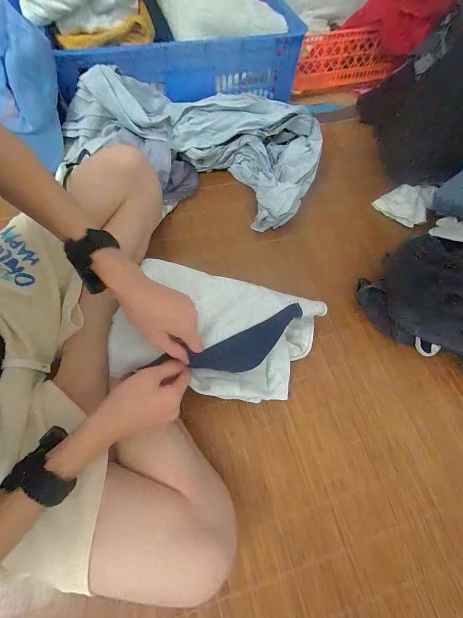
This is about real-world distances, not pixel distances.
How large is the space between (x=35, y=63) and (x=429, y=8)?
955 millimetres

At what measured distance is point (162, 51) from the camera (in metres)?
0.54

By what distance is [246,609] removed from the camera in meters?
0.34

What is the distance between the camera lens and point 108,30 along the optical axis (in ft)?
1.85

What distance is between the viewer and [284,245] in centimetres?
56.0

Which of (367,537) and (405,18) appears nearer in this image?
(367,537)

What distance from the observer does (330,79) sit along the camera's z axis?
76.6cm

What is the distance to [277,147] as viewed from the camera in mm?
599

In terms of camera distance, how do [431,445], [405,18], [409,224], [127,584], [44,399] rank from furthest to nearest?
[405,18]
[409,224]
[431,445]
[44,399]
[127,584]

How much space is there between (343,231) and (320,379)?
1.206ft

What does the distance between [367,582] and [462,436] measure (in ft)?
0.90

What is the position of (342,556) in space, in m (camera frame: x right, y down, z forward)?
(0.169, 0.378, 0.363)

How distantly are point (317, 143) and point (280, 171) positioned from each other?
0.11 metres

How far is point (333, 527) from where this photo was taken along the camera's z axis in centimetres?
37.6

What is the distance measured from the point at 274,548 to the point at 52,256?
22.70 inches

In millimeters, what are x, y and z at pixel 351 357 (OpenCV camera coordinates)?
(236, 96, 469)

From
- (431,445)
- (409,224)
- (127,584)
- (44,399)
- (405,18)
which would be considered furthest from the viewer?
(405,18)

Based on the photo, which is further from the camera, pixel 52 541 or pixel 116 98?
pixel 116 98

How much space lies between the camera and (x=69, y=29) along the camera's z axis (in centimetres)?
55.0

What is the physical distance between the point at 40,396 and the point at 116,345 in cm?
13.5

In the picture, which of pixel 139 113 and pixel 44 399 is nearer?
pixel 44 399

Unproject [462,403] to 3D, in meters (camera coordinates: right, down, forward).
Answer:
(0.413, 0.169, 0.424)

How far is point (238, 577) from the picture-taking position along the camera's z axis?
351 mm
